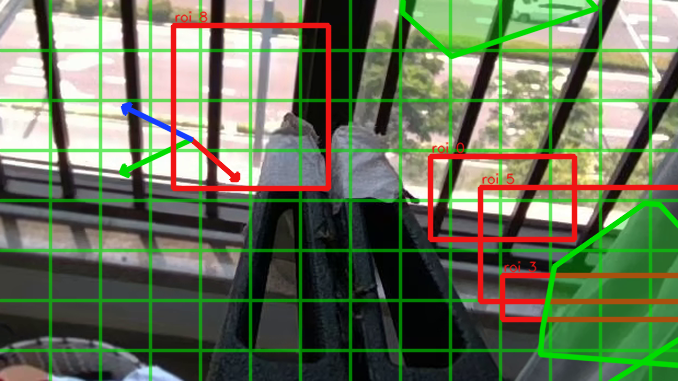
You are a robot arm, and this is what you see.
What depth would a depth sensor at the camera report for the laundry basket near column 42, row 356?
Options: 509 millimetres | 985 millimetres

985 millimetres

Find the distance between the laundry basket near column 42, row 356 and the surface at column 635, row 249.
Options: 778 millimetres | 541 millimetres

778 millimetres

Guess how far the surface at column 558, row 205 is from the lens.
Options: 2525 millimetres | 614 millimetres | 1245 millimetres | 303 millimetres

1245 millimetres

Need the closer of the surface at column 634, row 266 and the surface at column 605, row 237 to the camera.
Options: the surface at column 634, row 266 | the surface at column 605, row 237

the surface at column 634, row 266

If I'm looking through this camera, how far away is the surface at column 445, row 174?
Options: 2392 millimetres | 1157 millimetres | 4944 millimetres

1157 millimetres

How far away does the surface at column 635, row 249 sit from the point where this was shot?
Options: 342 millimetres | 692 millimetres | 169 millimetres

692 millimetres

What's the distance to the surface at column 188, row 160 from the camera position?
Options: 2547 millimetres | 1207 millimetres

1207 millimetres

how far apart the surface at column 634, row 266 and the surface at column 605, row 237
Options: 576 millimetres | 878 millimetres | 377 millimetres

576 millimetres

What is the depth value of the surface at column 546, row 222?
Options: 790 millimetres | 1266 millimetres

1266 millimetres

